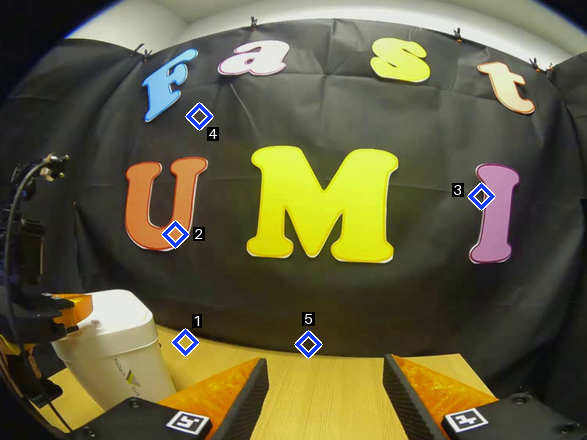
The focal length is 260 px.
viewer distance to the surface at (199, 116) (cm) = 70.1
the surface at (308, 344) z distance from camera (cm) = 61.4
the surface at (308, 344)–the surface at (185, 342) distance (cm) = 39.2
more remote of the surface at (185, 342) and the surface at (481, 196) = surface at (185, 342)
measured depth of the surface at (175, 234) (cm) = 68.3
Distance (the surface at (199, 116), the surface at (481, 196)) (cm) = 86.6
